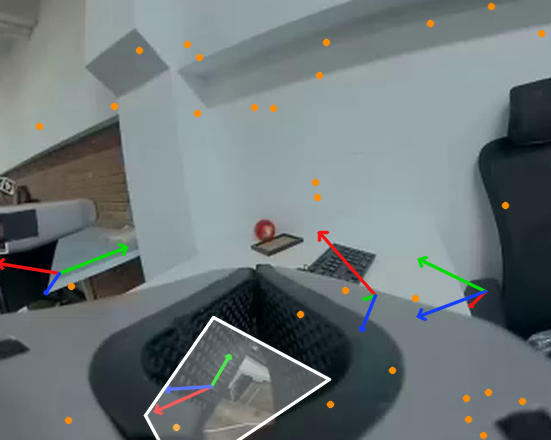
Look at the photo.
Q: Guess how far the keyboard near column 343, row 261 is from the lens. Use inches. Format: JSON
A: {"estimate_in": 28.3}
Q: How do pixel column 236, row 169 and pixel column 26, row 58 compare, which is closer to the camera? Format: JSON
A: {"estimate": "pixel column 236, row 169"}
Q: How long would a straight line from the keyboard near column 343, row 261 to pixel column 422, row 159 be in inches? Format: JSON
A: {"estimate_in": 17.0}
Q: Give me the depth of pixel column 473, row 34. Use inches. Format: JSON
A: {"estimate_in": 23.2}
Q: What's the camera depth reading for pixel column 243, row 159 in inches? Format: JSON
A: {"estimate_in": 41.6}
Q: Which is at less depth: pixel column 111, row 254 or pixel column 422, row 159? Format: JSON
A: {"estimate": "pixel column 422, row 159"}
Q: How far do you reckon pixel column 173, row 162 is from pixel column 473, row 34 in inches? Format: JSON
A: {"estimate_in": 47.5}
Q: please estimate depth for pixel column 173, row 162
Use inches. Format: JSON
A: {"estimate_in": 38.7}
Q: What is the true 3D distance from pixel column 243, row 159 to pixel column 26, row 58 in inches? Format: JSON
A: {"estimate_in": 116.2}
